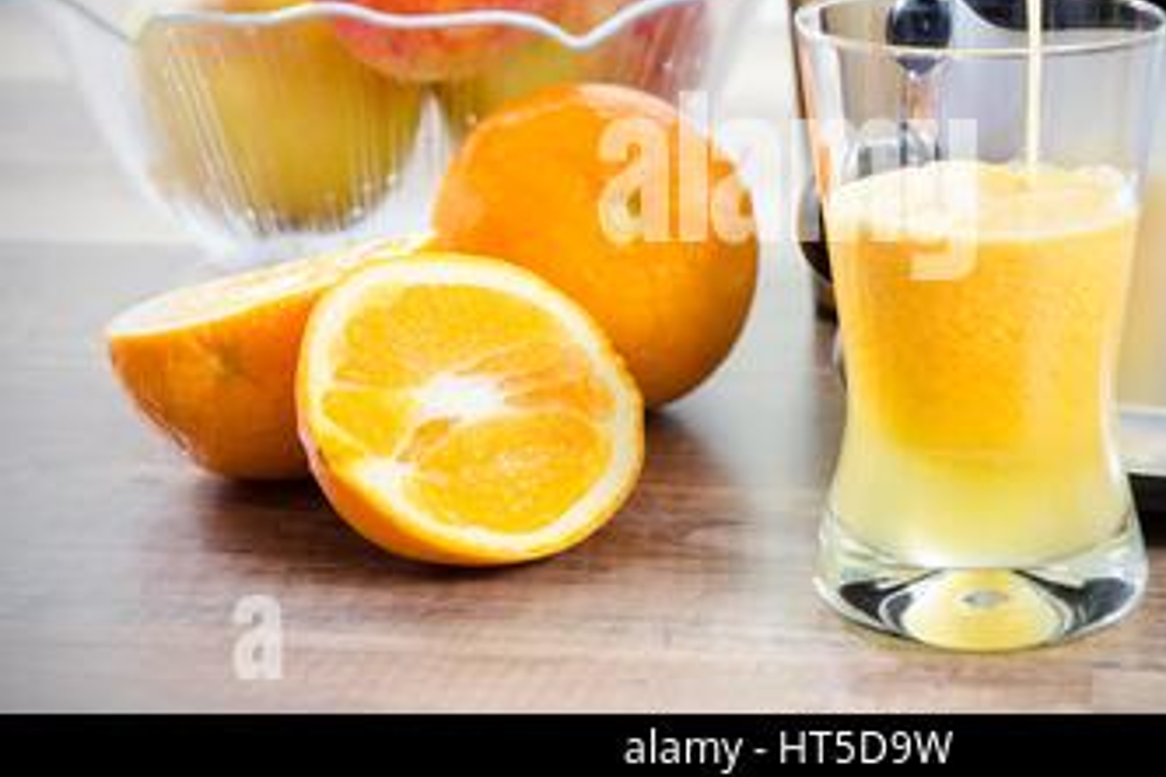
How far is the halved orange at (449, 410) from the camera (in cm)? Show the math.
Opposite edges: (297, 410), (643, 410)
True size ≈ 7.2 cm
Size in pixels = 643 - 297 = 346 px
Focal length ≈ 3860 px
Depth = focal length * true size / size in pixels = 3860 * 7.2 / 346 = 80.3 cm
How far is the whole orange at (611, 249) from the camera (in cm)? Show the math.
Opposite edges: (472, 128), (740, 337)
True size ≈ 7.5 cm
Size in pixels = sqrt((740 - 472)^2 + (337 - 128)^2) = 340 px
Depth = focal length * true size / size in pixels = 3860 * 7.5 / 340 = 85.1 cm
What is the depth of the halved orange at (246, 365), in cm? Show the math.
Opposite edges: (110, 324), (428, 249)
True size ≈ 7.0 cm
Size in pixels = sqrt((428 - 110)^2 + (324 - 249)^2) = 327 px
Depth = focal length * true size / size in pixels = 3860 * 7.0 / 327 = 82.6 cm
